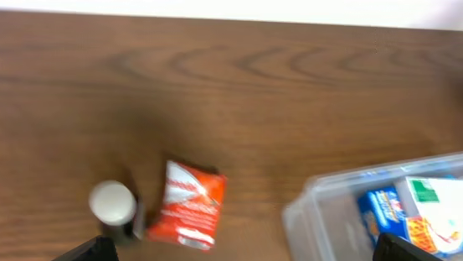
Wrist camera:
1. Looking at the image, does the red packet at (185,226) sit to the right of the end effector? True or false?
false
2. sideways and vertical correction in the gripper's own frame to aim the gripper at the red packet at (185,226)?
Move the gripper 5.6 cm to the left and 12.5 cm down.
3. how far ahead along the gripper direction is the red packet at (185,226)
Close to 15.2 cm.
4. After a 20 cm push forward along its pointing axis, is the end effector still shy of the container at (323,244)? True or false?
false
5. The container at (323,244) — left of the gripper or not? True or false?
false
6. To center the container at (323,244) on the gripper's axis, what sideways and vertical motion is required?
The alignment correction needed for the container at (323,244) in the gripper's frame is 8.0 cm to the right and 11.6 cm down.
